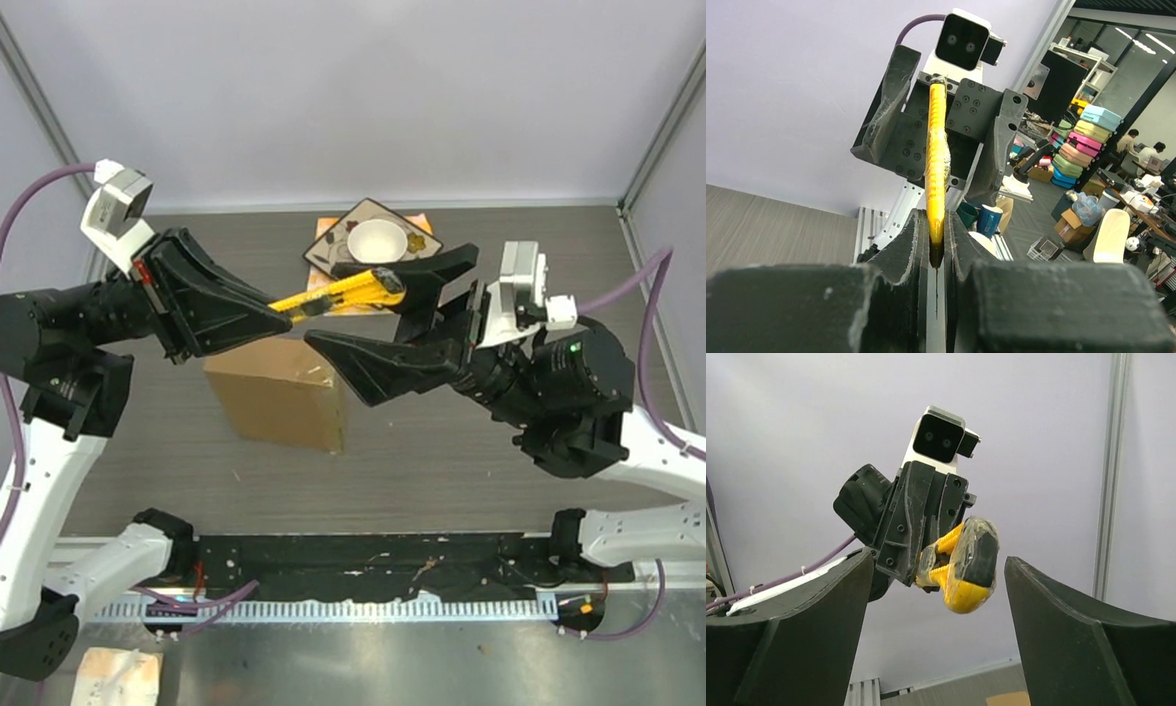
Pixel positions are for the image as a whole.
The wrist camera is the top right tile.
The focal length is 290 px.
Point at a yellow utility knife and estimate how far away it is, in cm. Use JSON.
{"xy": [936, 139], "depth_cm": 15.6}
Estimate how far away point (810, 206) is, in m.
0.906
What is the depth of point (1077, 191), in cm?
452.3
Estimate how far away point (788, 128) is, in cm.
77.1
